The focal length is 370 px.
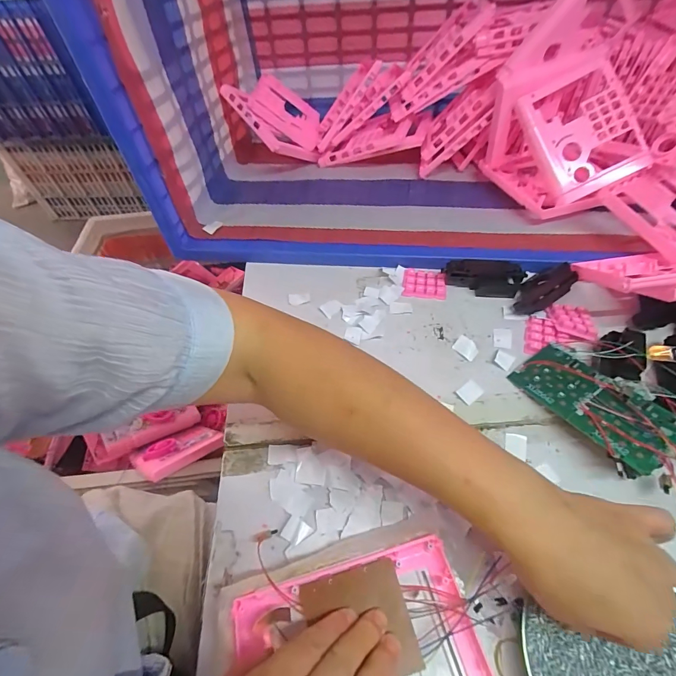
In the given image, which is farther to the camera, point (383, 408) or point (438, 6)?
point (438, 6)

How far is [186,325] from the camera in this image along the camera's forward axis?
0.752ft

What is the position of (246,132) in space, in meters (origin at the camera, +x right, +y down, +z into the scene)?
(-0.182, -0.409, 0.735)

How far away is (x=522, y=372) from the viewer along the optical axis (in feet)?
1.36

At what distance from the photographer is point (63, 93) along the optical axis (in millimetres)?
1342

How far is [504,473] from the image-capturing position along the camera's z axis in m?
0.23

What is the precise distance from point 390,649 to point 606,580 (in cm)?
14.2

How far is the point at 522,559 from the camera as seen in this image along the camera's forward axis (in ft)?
0.74

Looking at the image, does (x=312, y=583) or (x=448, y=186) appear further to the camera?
(x=448, y=186)

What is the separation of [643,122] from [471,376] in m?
0.48

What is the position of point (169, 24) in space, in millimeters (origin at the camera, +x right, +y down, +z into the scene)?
(-225, -418, 491)

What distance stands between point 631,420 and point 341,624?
0.31 m

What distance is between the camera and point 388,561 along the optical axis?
287 millimetres

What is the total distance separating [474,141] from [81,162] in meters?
1.76

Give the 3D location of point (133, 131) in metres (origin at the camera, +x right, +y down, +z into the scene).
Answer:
(-0.249, -0.251, 0.449)

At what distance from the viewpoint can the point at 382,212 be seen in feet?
1.93

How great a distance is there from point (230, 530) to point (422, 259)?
408 millimetres

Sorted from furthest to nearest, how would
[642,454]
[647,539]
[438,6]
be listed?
[438,6] → [642,454] → [647,539]

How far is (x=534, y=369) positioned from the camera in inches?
16.10

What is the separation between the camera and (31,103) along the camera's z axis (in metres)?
1.38

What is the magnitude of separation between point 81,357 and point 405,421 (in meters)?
0.19

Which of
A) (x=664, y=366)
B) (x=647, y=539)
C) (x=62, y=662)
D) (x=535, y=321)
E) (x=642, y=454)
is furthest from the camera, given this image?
(x=535, y=321)
